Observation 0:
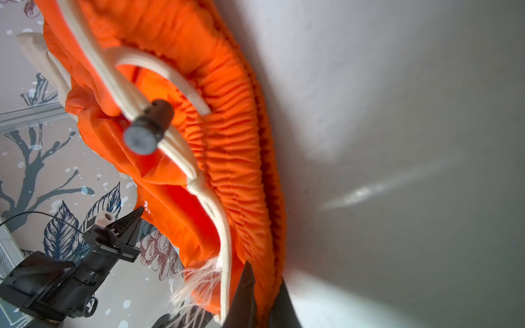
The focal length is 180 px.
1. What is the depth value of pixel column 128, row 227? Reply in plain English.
The camera sees pixel column 128, row 227 at a depth of 41.6 cm.
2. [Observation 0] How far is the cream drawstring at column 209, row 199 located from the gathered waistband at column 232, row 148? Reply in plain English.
Between the cream drawstring at column 209, row 199 and the gathered waistband at column 232, row 148, the distance is 2.4 cm.
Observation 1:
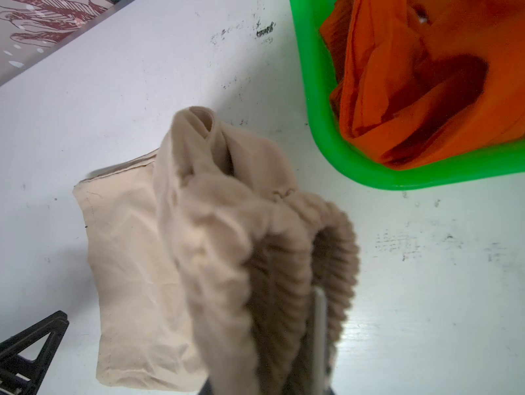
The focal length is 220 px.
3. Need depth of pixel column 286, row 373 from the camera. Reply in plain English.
From the viewpoint of this photo, pixel column 286, row 373 is 7.8 cm away.
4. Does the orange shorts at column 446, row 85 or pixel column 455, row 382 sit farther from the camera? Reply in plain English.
Comparing the orange shorts at column 446, row 85 with pixel column 455, row 382, the object at greater depth is pixel column 455, row 382.
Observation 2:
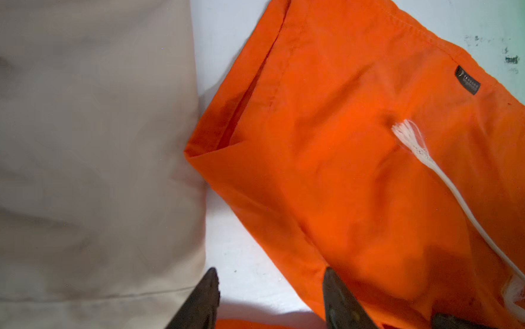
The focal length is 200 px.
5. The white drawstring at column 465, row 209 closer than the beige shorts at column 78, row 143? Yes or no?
no
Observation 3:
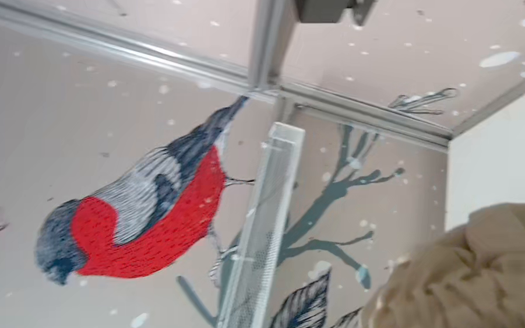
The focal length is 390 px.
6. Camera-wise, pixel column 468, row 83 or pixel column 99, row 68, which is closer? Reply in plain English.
Comparing pixel column 468, row 83 and pixel column 99, row 68, the smaller distance from the camera belongs to pixel column 468, row 83.
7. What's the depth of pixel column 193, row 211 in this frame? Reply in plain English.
In this image, the depth of pixel column 193, row 211 is roughly 75.3 cm.
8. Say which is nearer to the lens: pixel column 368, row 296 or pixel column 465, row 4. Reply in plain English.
Of pixel column 368, row 296 and pixel column 465, row 4, nearest the camera position is pixel column 465, row 4.
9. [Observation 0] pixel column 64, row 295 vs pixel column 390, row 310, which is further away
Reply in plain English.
Between pixel column 390, row 310 and pixel column 64, row 295, the one that lies farther from the camera is pixel column 64, row 295.
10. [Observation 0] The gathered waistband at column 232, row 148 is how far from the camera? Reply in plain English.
The gathered waistband at column 232, row 148 is at a depth of 6.5 cm.
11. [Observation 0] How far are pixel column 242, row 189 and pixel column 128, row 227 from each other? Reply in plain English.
distance from pixel column 242, row 189 to pixel column 128, row 227 is roughly 47.2 cm
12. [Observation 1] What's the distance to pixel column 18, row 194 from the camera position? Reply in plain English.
Pixel column 18, row 194 lies at roughly 45.7 cm from the camera.
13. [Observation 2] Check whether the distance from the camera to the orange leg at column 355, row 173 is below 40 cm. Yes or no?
yes
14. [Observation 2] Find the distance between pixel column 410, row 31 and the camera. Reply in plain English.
Pixel column 410, row 31 has a depth from the camera of 21.0 cm.
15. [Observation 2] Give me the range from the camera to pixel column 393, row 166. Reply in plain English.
Pixel column 393, row 166 has a depth from the camera of 18.2 cm.
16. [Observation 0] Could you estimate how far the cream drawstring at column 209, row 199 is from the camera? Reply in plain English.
The camera sees the cream drawstring at column 209, row 199 at a depth of 7.5 cm.
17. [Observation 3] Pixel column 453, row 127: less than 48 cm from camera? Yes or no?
no
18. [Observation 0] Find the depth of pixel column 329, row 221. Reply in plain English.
The depth of pixel column 329, row 221 is 6.8 cm.
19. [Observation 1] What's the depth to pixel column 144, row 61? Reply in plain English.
From the look of it, pixel column 144, row 61 is 35.2 cm from the camera.
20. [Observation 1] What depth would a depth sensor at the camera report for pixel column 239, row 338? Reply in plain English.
Pixel column 239, row 338 lies at roughly 7.5 cm from the camera.
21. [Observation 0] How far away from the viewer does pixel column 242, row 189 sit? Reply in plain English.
Pixel column 242, row 189 is at a depth of 6.8 cm.
